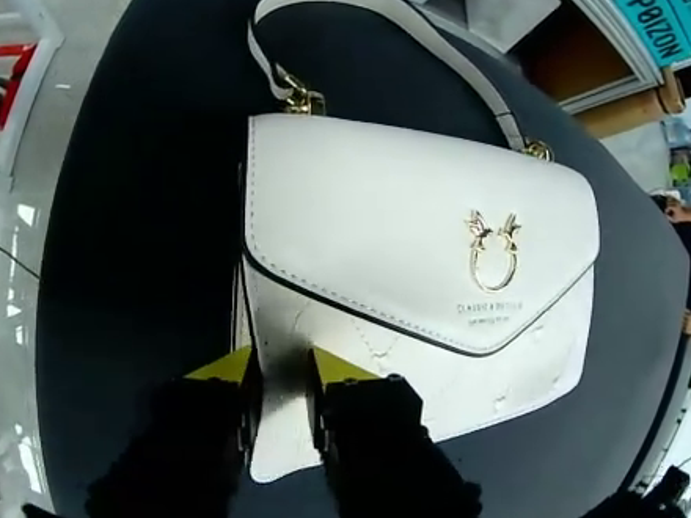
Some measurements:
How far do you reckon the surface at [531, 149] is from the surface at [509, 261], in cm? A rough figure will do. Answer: approx 10 centimeters
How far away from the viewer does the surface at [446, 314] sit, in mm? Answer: It's 135 millimeters away.
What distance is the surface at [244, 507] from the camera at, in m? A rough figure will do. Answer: It's about 0.15 meters away.
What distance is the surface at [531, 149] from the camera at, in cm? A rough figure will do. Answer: Roughly 19 centimeters from the viewpoint.
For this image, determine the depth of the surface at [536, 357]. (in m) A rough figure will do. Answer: About 0.17 meters from the camera.
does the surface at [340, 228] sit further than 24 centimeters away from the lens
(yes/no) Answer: No.
